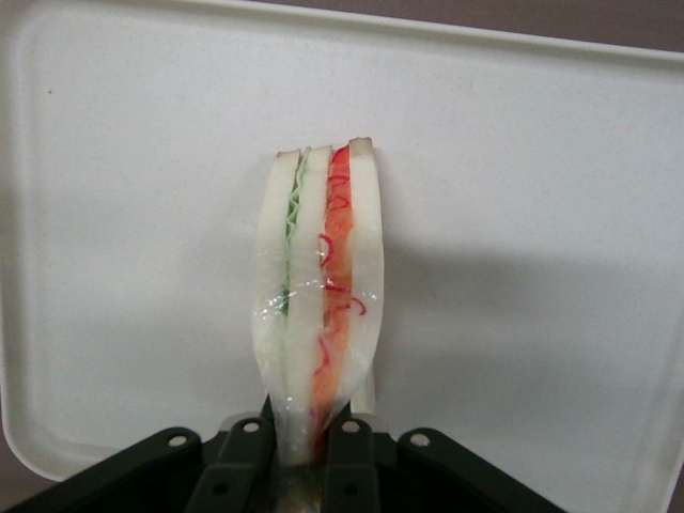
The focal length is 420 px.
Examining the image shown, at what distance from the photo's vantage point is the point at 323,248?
14.9 cm

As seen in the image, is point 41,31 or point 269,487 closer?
point 269,487

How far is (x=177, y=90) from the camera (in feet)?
0.675

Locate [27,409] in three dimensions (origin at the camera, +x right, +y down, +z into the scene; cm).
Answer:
(-18.8, 8.7, 24.4)

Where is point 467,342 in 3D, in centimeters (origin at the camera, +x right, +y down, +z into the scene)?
(6.7, 4.4, 22.7)

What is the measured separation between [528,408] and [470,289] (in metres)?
0.079

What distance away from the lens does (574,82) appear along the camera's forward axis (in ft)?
0.647

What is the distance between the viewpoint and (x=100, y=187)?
0.714 feet

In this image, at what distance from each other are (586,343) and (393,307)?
0.350 feet

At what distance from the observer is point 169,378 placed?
9.41 inches

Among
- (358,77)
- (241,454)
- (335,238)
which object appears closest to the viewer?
(241,454)

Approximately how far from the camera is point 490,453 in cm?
24.1

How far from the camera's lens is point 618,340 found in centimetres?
22.3

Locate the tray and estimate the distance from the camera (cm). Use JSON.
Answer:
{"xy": [534, 214], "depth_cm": 21.1}

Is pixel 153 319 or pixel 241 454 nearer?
pixel 241 454

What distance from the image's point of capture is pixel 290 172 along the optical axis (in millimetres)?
186

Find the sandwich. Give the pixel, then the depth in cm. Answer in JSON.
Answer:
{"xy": [321, 290], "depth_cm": 14.1}

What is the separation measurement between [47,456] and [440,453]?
259mm

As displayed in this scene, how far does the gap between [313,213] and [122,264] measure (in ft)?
0.422
